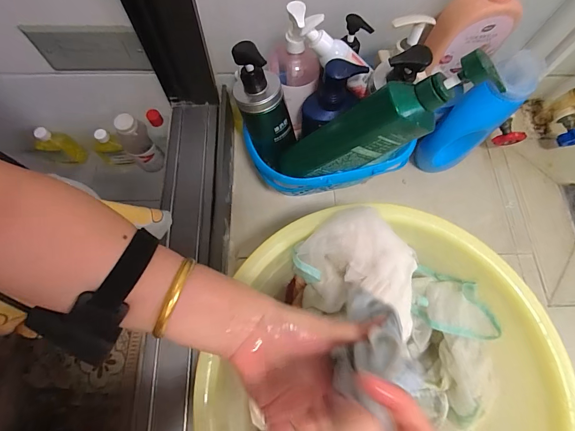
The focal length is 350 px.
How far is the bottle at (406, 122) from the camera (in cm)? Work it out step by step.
Opposite edges: (289, 176), (491, 61)
Physical size: about 27.9 cm
Size in pixels = sqrt((491 - 289)^2 + (176 - 61)^2) = 232 px
Distance = focal length * physical size / size in pixels = 350 * 27.9 / 232 = 42.1 cm
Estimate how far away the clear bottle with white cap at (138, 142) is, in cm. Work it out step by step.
Opposite edges: (120, 113), (156, 171)
Physical size: about 14.6 cm
Size in pixels = sqrt((156 - 120)^2 + (171 - 113)^2) = 68 px
Distance = focal length * physical size / size in pixels = 350 * 14.6 / 68 = 75.1 cm
